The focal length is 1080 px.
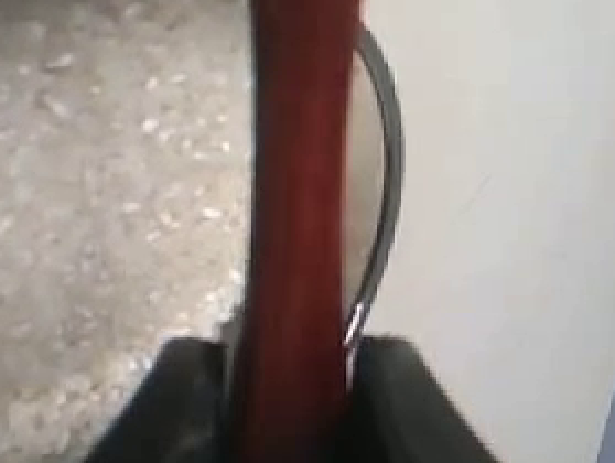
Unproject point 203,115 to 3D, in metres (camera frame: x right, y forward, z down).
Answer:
(-0.017, 0.174, -0.019)

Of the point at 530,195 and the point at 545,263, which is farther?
the point at 545,263

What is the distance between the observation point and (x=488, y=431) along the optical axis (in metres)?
0.487

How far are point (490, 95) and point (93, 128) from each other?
18.0cm

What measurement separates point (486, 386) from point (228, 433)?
363 mm

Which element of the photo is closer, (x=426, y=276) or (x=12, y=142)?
(x=12, y=142)

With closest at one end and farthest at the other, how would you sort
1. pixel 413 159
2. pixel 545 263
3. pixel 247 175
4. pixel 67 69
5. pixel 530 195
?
pixel 67 69 < pixel 247 175 < pixel 413 159 < pixel 530 195 < pixel 545 263

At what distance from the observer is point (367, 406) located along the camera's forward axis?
4.01 inches

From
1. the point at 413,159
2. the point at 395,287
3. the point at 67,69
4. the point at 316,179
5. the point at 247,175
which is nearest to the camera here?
the point at 316,179

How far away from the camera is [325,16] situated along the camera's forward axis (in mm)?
89

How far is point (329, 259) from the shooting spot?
100 mm

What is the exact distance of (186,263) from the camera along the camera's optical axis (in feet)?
0.640

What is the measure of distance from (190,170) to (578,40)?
0.662 feet

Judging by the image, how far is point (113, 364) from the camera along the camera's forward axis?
0.653 feet

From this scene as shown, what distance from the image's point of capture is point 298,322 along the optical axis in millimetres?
102

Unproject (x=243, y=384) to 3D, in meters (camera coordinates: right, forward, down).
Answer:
(-0.006, 0.105, 0.014)

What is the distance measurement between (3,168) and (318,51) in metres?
0.089

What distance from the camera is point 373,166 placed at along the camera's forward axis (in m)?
0.181

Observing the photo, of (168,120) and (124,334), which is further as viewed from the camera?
(124,334)

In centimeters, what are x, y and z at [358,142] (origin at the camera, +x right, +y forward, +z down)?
(0.8, 17.8, -1.5)

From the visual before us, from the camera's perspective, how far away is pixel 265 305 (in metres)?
0.101

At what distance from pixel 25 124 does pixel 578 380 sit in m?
0.422
